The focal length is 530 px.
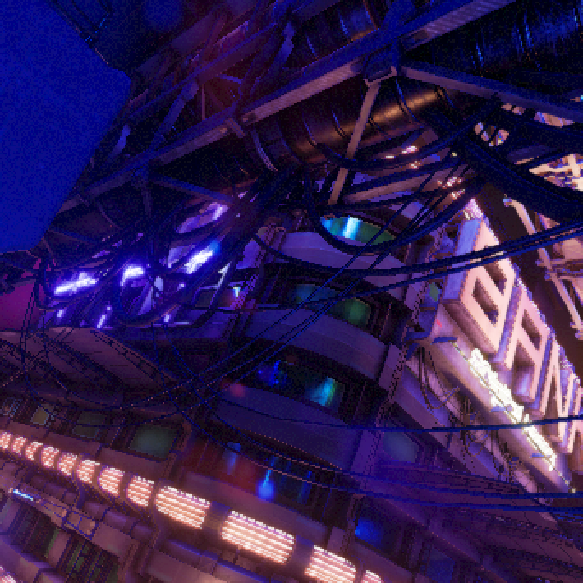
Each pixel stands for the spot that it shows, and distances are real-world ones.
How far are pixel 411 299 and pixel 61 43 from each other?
1385cm

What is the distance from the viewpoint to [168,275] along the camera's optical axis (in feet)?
30.7

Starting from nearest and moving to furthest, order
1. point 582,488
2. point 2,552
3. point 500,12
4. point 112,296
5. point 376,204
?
point 500,12, point 376,204, point 112,296, point 2,552, point 582,488

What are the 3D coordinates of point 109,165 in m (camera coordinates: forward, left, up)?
(11.51, 4.03, 2.71)

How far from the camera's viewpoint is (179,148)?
8926 millimetres

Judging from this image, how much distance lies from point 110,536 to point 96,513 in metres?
1.95

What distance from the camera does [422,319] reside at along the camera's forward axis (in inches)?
755

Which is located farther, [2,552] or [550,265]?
[550,265]

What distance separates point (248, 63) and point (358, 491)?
8896mm

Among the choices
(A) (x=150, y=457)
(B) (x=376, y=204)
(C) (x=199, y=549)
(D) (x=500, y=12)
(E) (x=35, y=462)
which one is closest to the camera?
(D) (x=500, y=12)

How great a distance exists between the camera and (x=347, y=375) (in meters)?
16.7

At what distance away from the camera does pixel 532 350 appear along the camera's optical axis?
21.9 m

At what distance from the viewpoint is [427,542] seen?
19.7 m

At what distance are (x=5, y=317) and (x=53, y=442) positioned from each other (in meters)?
12.6

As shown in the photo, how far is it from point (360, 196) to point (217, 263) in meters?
2.44

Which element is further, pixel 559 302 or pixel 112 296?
pixel 559 302

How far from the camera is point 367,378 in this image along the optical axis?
16614 mm

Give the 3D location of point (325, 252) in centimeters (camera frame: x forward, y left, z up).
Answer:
(1812, -106, 121)

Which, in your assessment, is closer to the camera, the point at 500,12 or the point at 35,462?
the point at 500,12

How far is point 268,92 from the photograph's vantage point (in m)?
8.26

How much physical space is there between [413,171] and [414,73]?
72.7 inches

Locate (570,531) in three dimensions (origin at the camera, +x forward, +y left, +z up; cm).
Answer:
(2737, -1419, -1245)

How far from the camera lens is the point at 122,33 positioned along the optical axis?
13949 mm
